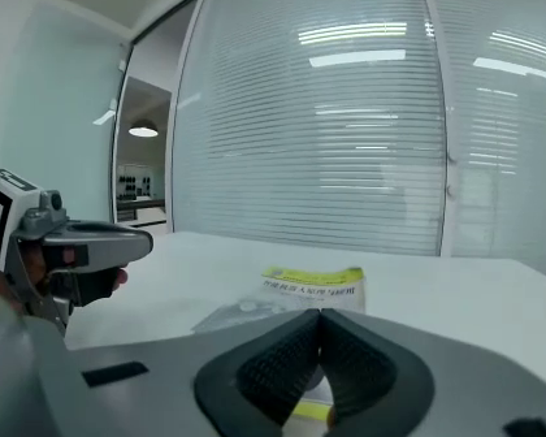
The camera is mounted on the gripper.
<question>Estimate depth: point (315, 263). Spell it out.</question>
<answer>Forty-six centimetres.</answer>
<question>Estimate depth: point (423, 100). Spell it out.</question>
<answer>Thirty-nine centimetres.</answer>
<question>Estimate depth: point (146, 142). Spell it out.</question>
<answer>Four hundred nine centimetres.</answer>
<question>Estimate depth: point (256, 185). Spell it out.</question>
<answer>Sixty-eight centimetres.</answer>
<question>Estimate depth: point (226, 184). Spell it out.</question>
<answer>Seventy-four centimetres.</answer>
